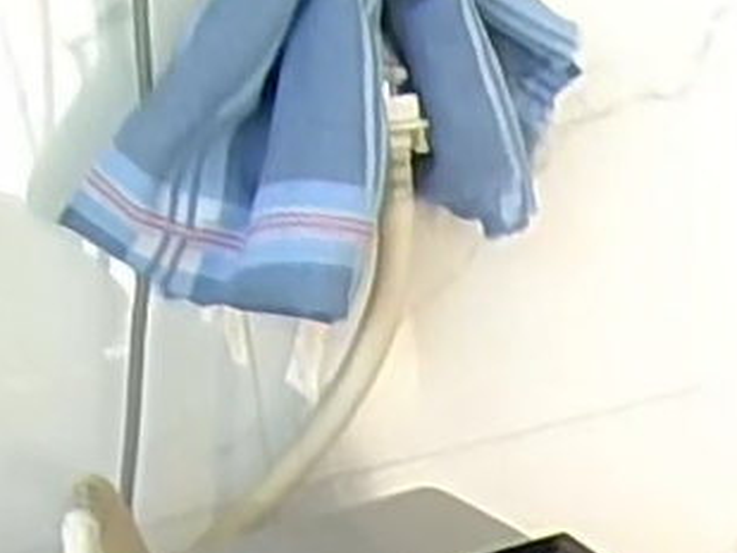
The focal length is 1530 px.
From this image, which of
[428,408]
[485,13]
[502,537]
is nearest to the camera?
[502,537]

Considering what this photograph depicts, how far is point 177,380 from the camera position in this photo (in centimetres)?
74.5

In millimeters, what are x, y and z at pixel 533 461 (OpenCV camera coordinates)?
(94, 105, 868)

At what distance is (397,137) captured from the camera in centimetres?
70.0

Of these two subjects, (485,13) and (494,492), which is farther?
(494,492)

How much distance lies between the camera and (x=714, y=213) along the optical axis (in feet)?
2.93

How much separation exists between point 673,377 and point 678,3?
21.9cm

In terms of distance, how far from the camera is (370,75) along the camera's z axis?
668 millimetres

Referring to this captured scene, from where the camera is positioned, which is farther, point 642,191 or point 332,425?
point 642,191

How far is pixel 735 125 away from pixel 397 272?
0.911 ft

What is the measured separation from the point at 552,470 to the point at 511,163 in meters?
0.22

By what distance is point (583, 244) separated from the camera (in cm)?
86.3

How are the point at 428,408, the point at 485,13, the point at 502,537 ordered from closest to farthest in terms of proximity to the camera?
the point at 502,537 → the point at 485,13 → the point at 428,408

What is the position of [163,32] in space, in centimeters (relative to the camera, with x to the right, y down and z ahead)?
(-9.6, -11.5, 73.2)

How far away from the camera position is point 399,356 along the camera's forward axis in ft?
2.65

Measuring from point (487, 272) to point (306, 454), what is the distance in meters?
0.15

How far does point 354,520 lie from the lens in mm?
743

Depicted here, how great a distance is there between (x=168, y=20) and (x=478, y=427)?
0.919 ft

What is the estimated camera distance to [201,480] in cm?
76.7

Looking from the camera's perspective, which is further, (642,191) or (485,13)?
(642,191)

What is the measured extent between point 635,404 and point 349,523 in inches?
8.98

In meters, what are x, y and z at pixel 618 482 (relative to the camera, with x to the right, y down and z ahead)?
(0.147, 0.121, 0.892)

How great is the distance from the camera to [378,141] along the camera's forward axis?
66.7cm
